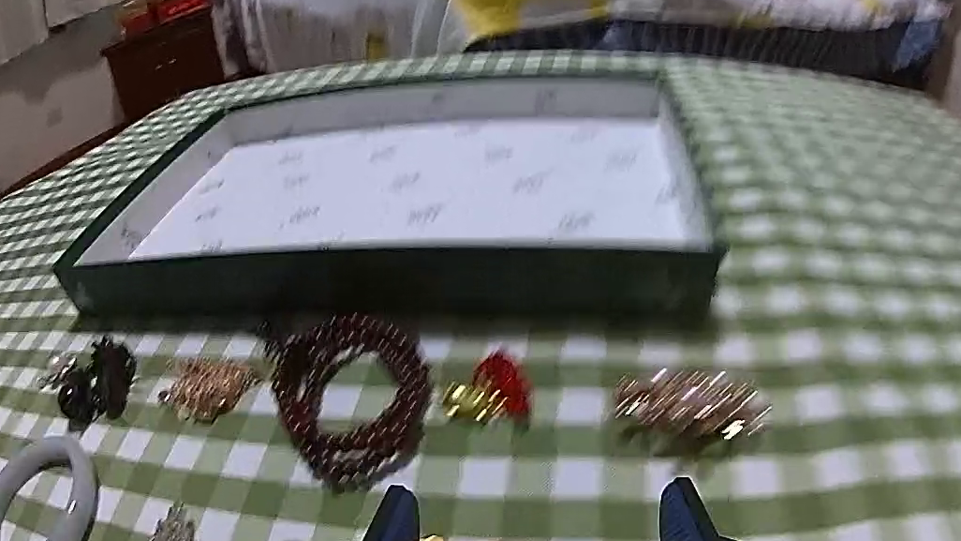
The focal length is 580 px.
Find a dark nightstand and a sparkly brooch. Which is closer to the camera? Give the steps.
Dark nightstand: pixel (166, 63), depth ≈ 161.7 cm
Sparkly brooch: pixel (691, 406), depth ≈ 17.6 cm
Depths: 17.6 < 161.7
Closer: sparkly brooch
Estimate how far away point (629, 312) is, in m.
0.218
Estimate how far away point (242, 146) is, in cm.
37.9
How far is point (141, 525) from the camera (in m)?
0.159
